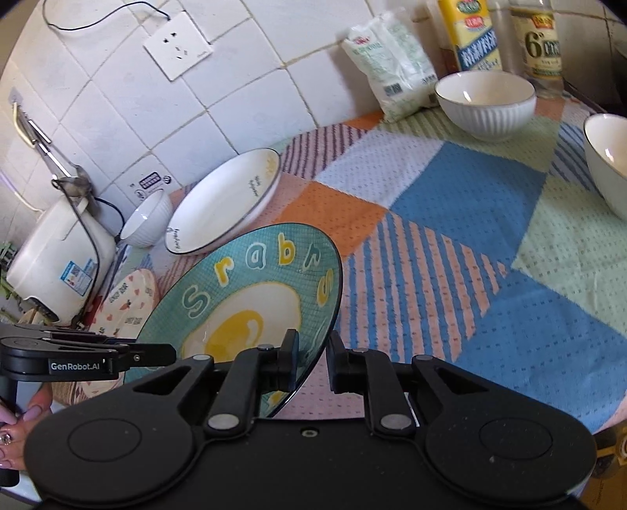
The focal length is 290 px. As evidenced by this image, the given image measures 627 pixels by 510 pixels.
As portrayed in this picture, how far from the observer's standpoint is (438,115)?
1.060 feet

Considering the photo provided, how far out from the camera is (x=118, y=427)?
0.154 feet

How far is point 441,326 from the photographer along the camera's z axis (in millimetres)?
179

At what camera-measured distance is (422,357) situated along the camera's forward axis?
3.55 inches

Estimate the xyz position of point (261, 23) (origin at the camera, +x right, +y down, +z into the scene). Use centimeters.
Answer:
(-6.7, -34.7, 29.4)

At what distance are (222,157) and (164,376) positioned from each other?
0.489 metres

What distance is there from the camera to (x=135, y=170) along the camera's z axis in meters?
0.506

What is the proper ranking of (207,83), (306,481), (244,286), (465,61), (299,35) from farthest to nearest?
(207,83) > (299,35) > (465,61) > (244,286) > (306,481)

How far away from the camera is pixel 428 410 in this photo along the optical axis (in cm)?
6.9

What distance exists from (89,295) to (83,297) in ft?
0.051

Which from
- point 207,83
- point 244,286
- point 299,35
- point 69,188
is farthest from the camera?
point 69,188

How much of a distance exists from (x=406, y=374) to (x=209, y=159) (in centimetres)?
51.9

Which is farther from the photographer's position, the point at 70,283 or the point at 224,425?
the point at 70,283

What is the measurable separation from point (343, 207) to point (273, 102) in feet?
0.795

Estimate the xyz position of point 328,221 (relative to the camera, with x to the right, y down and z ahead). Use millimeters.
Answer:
(19, -52, 294)

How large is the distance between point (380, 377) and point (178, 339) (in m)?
0.190

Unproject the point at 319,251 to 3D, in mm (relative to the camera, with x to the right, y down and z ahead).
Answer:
(7, -13, 184)

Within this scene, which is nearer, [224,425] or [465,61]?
[224,425]

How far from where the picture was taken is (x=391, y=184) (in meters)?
0.282

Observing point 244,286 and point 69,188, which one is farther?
point 69,188

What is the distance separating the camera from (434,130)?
0.305 meters

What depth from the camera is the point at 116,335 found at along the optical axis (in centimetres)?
35.9

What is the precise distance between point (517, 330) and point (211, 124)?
50.3 cm
